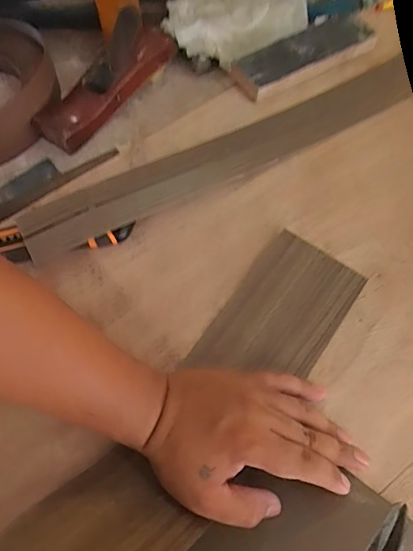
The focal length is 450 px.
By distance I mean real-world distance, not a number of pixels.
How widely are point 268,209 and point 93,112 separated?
220mm

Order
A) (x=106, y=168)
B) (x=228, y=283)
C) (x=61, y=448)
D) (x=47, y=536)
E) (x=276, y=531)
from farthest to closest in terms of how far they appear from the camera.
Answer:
(x=106, y=168)
(x=228, y=283)
(x=61, y=448)
(x=276, y=531)
(x=47, y=536)

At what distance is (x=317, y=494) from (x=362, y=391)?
0.292ft

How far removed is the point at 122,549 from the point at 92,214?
0.924 feet

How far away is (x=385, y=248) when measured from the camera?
0.423 metres

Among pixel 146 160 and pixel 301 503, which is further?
pixel 146 160

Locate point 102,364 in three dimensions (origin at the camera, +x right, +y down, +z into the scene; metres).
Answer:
(-0.069, 0.059, 0.294)

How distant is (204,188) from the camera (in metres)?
0.452

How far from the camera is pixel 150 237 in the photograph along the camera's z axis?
0.433 m

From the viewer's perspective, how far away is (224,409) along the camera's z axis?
28.9 centimetres

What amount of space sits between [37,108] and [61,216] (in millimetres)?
140

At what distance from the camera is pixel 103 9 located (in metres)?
0.526

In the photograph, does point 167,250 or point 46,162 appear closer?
point 167,250

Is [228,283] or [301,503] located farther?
[228,283]

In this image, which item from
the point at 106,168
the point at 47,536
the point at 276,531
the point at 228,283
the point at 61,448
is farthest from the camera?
the point at 106,168

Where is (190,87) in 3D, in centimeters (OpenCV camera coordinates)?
(-1.9, -22.3, 53.2)

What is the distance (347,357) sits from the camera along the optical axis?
1.222 ft

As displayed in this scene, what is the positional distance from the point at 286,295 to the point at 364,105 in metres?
0.266

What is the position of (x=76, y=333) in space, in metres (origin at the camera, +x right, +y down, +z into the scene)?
(-0.082, 0.036, 0.281)

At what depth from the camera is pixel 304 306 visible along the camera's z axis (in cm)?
38.8

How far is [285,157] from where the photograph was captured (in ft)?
1.557

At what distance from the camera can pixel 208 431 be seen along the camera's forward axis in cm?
28.6

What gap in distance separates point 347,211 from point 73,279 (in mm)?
274
